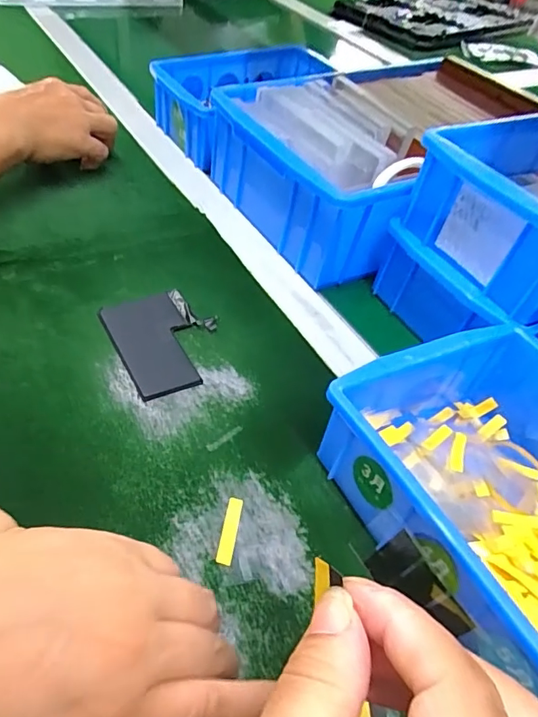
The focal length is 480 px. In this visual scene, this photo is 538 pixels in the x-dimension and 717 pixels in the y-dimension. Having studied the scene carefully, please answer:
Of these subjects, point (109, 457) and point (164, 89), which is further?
point (164, 89)

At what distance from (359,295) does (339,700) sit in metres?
0.38

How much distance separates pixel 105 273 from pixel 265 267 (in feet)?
0.45

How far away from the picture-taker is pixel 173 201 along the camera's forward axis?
488 mm

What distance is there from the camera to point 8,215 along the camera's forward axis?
1.427 feet

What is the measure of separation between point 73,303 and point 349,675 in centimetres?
32.3

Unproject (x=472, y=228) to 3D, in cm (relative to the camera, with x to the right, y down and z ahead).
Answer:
(11.8, -7.6, 34.6)

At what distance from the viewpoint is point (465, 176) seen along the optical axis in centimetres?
33.8

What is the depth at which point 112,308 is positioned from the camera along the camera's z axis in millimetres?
359

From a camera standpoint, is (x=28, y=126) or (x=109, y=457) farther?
(x=28, y=126)

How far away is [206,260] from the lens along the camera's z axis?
424mm

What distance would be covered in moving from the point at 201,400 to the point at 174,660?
0.19 meters

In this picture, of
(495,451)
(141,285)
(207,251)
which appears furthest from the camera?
(207,251)

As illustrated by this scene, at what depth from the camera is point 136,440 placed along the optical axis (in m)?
0.28

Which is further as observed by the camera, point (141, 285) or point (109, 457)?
point (141, 285)

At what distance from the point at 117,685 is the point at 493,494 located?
234mm

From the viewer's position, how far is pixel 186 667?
151 mm

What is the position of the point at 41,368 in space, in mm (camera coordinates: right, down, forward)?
(-159, 7, 310)

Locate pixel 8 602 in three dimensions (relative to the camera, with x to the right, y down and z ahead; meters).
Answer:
(-0.086, 0.080, 0.135)

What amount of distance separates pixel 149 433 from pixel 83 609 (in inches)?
6.09

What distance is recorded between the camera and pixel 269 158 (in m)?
0.41

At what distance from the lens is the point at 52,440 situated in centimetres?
27.0

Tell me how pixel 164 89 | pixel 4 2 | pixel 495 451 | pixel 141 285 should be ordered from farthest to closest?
pixel 4 2 > pixel 164 89 > pixel 141 285 > pixel 495 451
